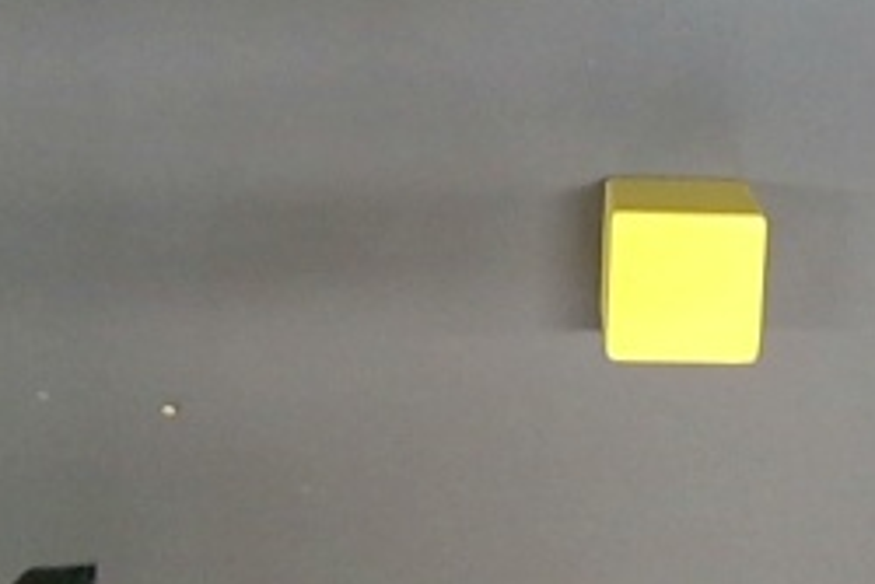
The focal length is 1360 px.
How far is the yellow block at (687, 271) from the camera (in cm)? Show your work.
True size ~ 5.0 cm
Edge pixels: (603, 271), (764, 271)
Size in pixels = 764 - 603 = 161 px
Depth = focal length * true size / size in pixels = 1360 * 5.0 / 161 = 42.2 cm
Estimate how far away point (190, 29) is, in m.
0.460
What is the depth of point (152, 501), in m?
0.489
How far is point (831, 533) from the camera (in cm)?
49.4
